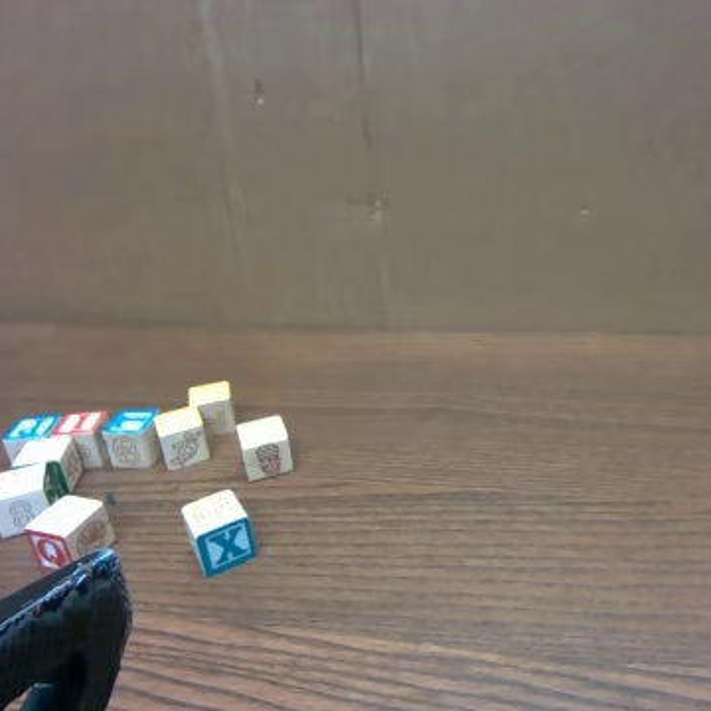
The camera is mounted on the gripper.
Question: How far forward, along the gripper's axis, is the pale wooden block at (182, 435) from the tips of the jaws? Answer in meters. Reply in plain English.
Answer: It's 0.306 m.

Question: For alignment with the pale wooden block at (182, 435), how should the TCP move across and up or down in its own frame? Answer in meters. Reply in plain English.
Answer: Go 0.176 m to the left and 0.165 m down.

